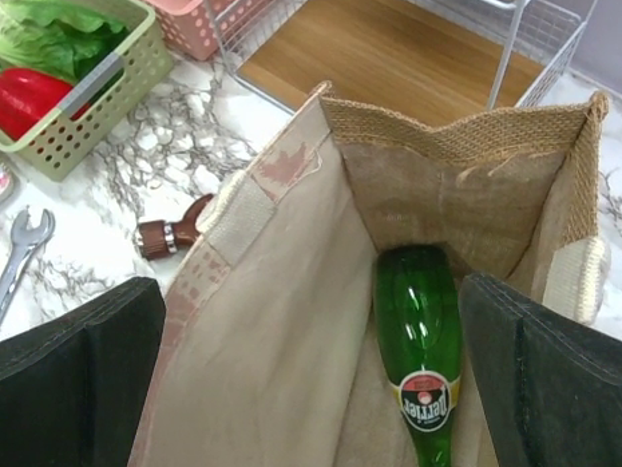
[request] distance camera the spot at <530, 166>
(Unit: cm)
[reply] 26.1
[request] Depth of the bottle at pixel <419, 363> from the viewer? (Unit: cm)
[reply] 39.5
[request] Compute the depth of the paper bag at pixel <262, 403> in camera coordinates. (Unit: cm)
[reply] 32.9
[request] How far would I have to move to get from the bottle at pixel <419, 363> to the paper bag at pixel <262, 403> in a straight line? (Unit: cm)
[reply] 12.9
